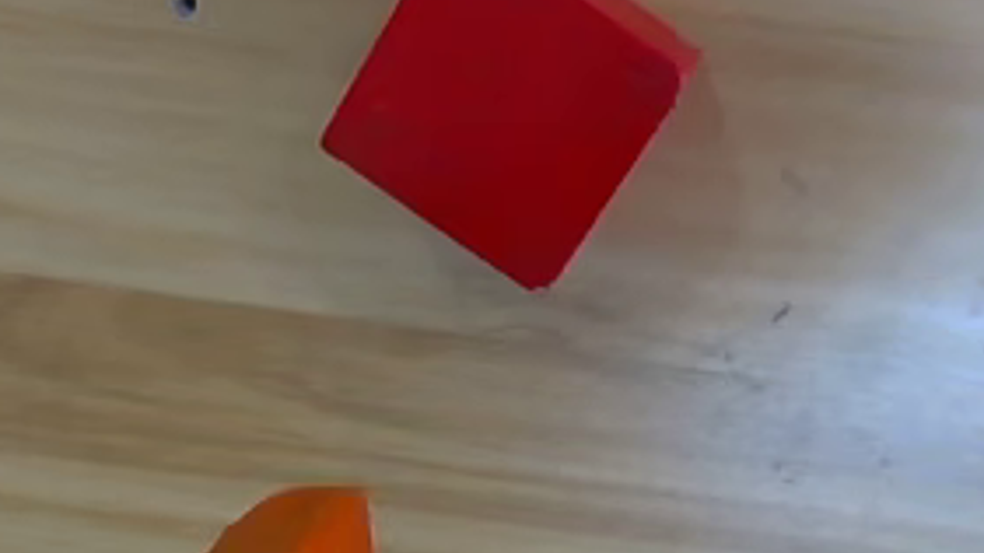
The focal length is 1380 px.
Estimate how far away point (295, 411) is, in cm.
25.8
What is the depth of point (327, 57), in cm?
23.5
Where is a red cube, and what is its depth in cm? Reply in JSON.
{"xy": [516, 89], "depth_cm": 19.5}
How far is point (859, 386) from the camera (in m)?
0.249
